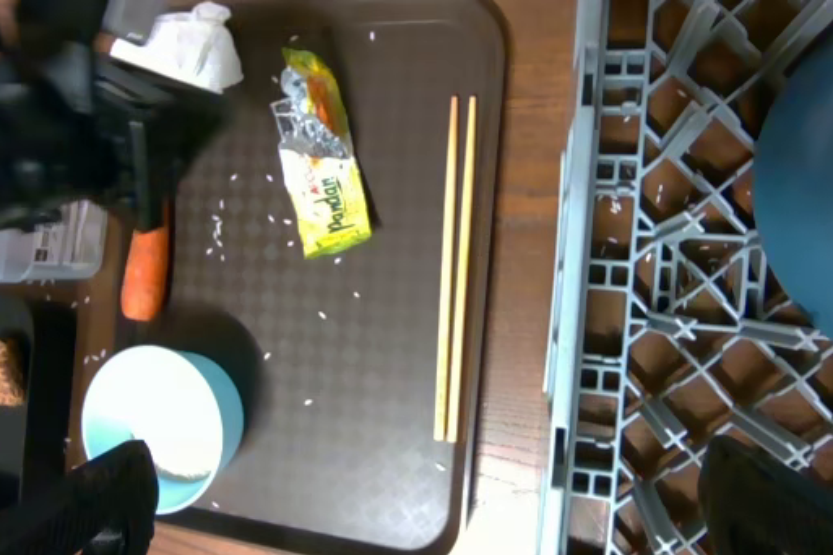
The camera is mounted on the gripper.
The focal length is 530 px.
- Seen by the camera, which item is not farther right, the snack wrapper or the carrot?
- the carrot
- If the image were rotated 180 degrees, which side of the carrot would the snack wrapper be on, right or left?
- left
